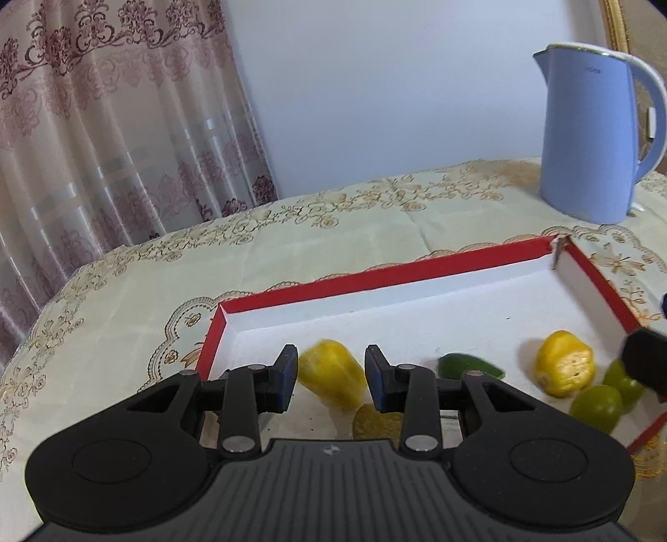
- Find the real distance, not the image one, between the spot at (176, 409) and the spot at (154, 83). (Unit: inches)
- The actual distance between the spot at (176, 409) and the spot at (154, 83) is close to 39.7 in.
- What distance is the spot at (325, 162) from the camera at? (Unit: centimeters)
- The spot at (325, 162) sits 111.7 cm from the camera.
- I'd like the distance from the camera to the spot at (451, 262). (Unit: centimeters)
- The distance between the lens and the spot at (451, 262) is 24.4 cm.
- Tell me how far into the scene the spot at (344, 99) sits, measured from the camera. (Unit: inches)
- Seen from the camera, the spot at (344, 99) lies at a depth of 37.0 in.
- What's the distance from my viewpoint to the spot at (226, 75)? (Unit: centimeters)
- In camera coordinates, the spot at (226, 75) has a depth of 95.6 cm.
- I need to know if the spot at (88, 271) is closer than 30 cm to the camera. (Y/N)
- N
